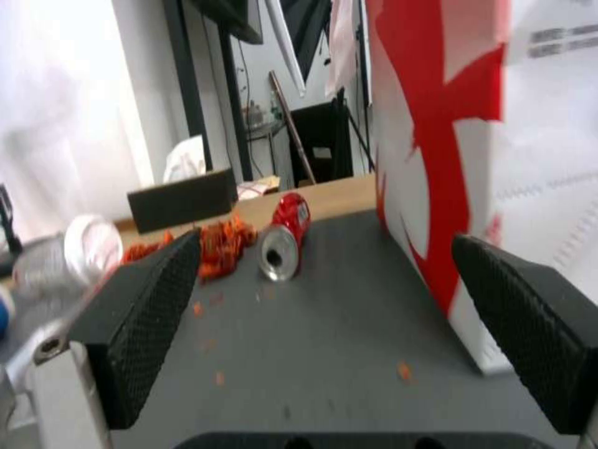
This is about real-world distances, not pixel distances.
range the spot at pixel column 449, row 154 to the spot at pixel column 492, row 369: 0.11 m
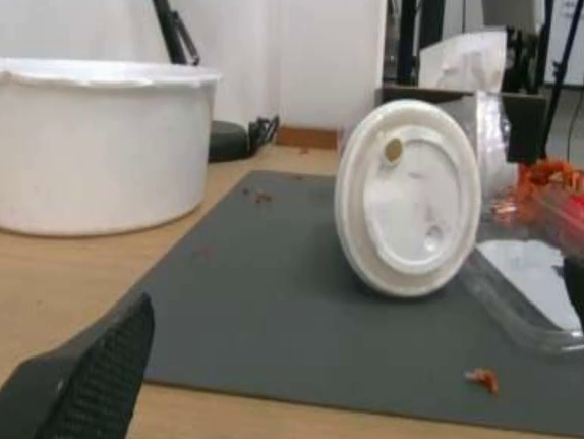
range the spot at pixel column 203, row 41 to the spot at pixel column 231, row 415: 0.68 m
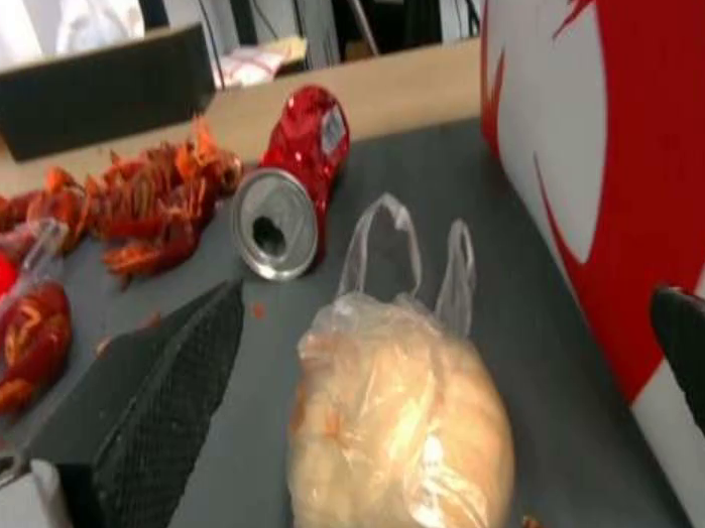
range the spot at pixel column 244, row 154 to the spot at pixel column 390, row 358: 0.39 m
